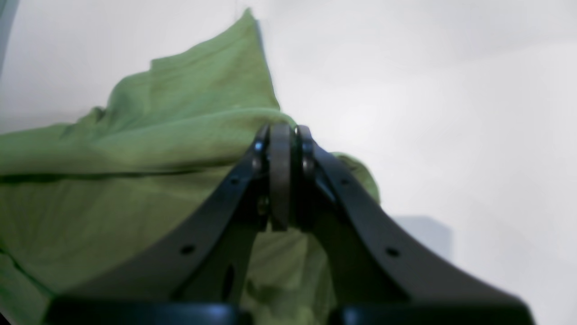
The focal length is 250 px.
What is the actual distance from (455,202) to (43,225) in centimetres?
33.1

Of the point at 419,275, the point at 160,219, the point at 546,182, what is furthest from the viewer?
the point at 160,219

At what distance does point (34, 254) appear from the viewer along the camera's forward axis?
216 millimetres

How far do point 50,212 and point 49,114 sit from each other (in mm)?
146

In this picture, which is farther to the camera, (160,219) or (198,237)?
(160,219)

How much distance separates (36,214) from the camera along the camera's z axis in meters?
0.218

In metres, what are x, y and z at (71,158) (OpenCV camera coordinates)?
(-0.180, -0.004, 0.203)

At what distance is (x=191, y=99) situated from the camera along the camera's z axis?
192 mm

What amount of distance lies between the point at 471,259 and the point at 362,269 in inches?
5.27

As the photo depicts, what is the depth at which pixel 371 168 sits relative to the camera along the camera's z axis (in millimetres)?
172

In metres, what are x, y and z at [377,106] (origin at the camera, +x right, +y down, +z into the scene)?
(0.062, -0.039, 0.172)

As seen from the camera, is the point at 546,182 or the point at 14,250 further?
the point at 14,250

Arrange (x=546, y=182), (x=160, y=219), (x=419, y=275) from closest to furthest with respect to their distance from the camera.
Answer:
(x=419, y=275), (x=546, y=182), (x=160, y=219)

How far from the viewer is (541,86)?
5.60 inches

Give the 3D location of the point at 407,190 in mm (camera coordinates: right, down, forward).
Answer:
(79, 19, 164)

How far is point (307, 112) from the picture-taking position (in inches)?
7.43

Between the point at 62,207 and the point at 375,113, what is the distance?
0.271 meters

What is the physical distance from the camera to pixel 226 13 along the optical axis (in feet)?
0.707

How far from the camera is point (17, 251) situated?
21.9cm

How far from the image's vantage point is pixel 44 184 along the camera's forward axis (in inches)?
8.52

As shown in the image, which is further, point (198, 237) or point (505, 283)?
point (505, 283)

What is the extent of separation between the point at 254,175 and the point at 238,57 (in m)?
0.133

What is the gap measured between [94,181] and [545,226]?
0.318 metres
